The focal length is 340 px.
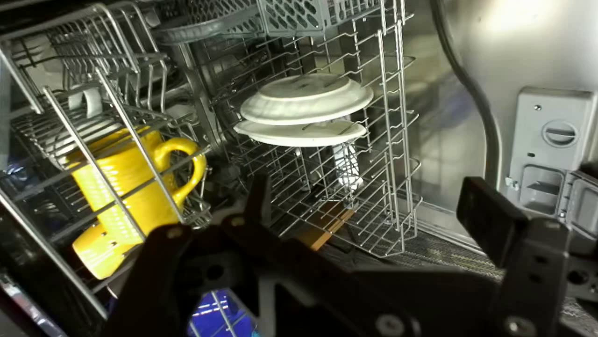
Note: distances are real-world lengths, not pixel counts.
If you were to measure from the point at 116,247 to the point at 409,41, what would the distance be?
0.520m

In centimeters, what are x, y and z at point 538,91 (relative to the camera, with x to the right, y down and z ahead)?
(31.5, -10.1, 45.1)

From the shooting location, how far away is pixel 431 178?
633mm

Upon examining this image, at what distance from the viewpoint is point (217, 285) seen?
94 millimetres

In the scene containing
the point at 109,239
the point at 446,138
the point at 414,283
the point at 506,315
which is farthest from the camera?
the point at 446,138

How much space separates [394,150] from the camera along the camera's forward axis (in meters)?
0.641

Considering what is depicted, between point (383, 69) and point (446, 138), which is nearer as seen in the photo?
point (383, 69)

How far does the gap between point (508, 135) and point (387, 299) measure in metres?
0.521

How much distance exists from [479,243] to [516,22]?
17.13 inches

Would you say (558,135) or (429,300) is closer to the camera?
(429,300)

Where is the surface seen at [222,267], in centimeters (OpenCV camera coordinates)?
(-2.2, 2.8, 9.8)

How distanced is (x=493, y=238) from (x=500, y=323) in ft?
0.179

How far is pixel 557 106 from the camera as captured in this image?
0.443 metres

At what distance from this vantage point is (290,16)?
443 mm

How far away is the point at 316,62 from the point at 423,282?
23.26 inches

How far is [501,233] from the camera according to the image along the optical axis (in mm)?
117

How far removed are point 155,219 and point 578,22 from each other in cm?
58.3

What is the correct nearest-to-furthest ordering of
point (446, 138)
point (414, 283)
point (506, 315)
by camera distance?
point (506, 315), point (414, 283), point (446, 138)

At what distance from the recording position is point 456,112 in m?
0.540

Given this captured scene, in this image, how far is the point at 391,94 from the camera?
0.574 meters

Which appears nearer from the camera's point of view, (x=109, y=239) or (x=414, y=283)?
(x=414, y=283)

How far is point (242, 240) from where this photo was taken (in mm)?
103

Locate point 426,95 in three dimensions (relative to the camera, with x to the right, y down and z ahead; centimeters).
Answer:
(20.6, -11.9, 55.7)
